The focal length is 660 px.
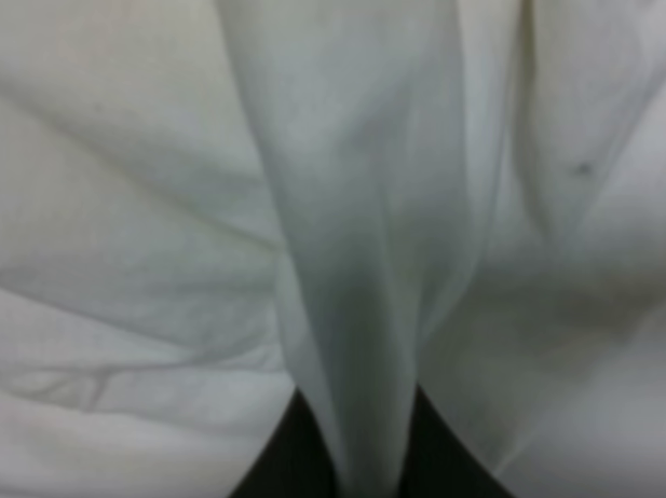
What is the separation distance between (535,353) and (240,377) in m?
0.065

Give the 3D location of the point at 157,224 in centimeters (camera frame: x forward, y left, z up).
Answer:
(11.9, 3.2, 0.4)

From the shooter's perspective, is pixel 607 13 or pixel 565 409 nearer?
pixel 607 13

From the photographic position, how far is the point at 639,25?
0.344 feet

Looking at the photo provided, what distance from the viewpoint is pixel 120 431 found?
15.3 centimetres

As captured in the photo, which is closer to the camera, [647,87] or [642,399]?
[647,87]

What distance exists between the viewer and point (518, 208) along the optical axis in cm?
12.5

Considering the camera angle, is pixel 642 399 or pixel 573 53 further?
pixel 642 399

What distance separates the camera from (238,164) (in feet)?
0.373

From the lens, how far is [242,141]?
11.2 cm

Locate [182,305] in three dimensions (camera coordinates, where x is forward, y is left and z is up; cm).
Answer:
(12.9, 2.9, -1.1)

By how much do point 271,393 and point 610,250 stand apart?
7.7 cm

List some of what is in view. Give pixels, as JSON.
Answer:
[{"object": "cloth", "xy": [354, 257]}]

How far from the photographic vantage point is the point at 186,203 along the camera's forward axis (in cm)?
12.0

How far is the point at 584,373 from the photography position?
5.79 inches

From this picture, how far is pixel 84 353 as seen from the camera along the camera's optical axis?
139mm

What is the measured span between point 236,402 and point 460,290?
0.055 metres
